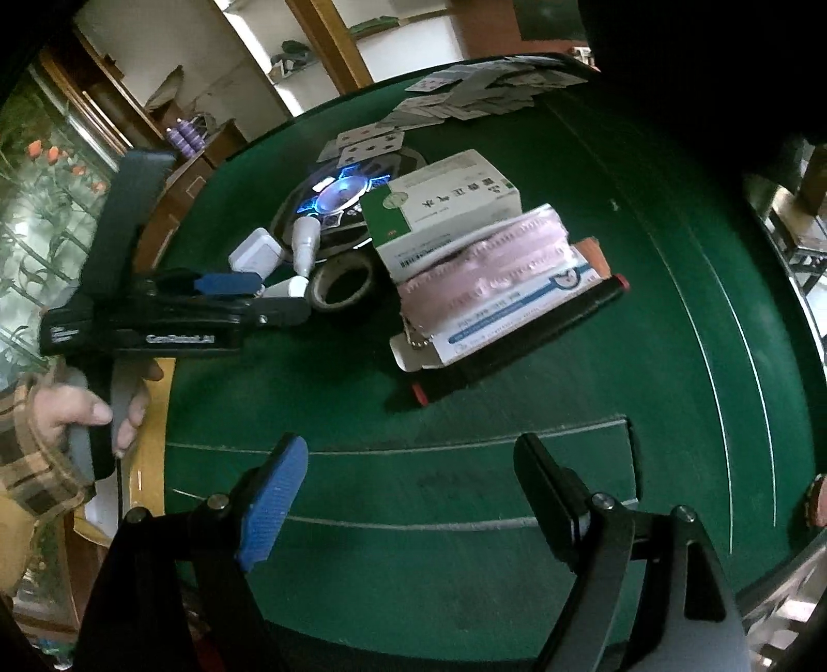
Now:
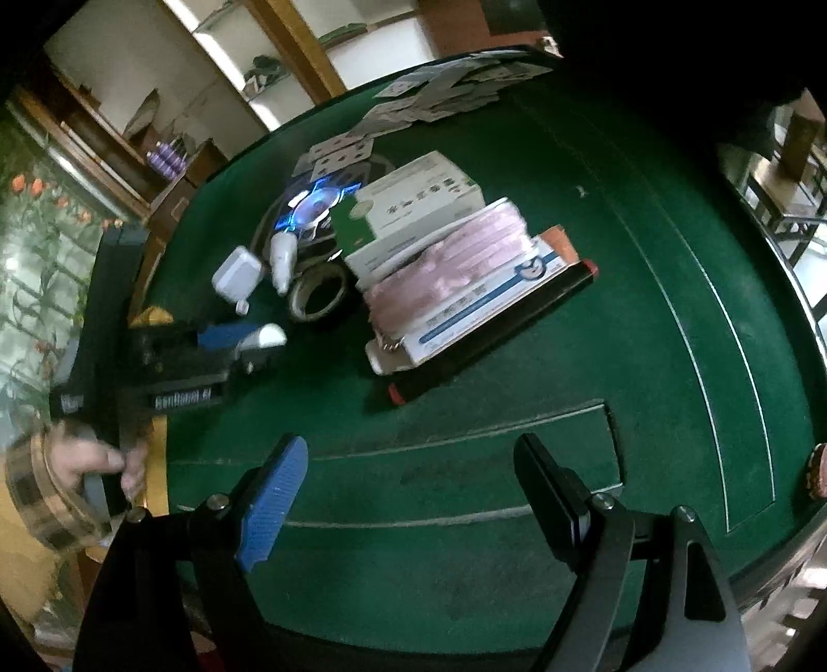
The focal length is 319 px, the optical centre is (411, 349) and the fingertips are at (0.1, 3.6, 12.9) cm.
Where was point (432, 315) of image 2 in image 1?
[467, 315]
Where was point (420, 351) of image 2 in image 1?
[449, 351]
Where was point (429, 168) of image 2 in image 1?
[466, 166]
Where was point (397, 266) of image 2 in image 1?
[434, 262]
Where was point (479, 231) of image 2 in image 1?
[524, 235]
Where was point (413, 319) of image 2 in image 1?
[447, 317]
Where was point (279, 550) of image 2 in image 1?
[281, 548]
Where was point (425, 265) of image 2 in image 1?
[467, 263]
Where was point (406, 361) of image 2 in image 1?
[433, 360]
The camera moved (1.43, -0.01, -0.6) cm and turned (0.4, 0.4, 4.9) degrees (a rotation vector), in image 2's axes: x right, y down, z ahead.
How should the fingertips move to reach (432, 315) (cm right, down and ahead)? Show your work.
In image 1: (467, 315)
Lens distortion: small
Corrected for the turn = (467, 315) rotated by (-0.4, -0.4, -4.9) degrees = (462, 313)
Disparity in x = 462 − 432 = 30 px
Pixels from centre = 462 − 411 = 51 px
Depth = (focal length × move right − pixels from centre × move ahead) / disparity = (319 × 1.43 − 51 × (-0.6)) / 30 = (456.17 − (-30.6)) / 30 = 486.77 / 30 = 16.2 cm
Right of the camera = (x − centre x) × depth / focal length = (432 − 411) × 16.2 / 319 = 1.1 cm
Down from the camera = (y − centre y) × depth / focal length = (315 − 349) × 16.2 / 319 = -1.7 cm
From the fingertips = (right, down, depth) − fingertips = (1.1, -1.7, 16.2) − (0.1, 3.6, 12.9) = (1.0, -5.3, 3.3) cm
If I closed now, would that point be between the fingertips? no
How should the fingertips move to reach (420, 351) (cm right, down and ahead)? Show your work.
In image 1: (449, 351)
Lens distortion: small
Corrected for the turn = (449, 351) rotated by (-0.4, -0.4, -4.9) degrees = (447, 350)
Disparity in x = 447 − 420 = 27 px
Pixels from centre = 447 − 411 = 36 px
Depth = (focal length × move right − pixels from centre × move ahead) / disparity = (319 × 1.43 − 36 × (-0.6)) / 27 = (456.17 − (-21.6)) / 27 = 477.77 / 27 = 17.7 cm
Right of the camera = (x − centre x) × depth / focal length = (420 − 411) × 17.7 / 319 = 0.5 cm
Down from the camera = (y − centre y) × depth / focal length = (351 − 349) × 17.7 / 319 = 0.1 cm
From the fingertips = (right, down, depth) − fingertips = (0.5, 0.1, 17.7) − (0.1, 3.6, 12.9) = (0.4, -3.5, 4.8) cm
If I closed now, would that point be between the fingertips? no
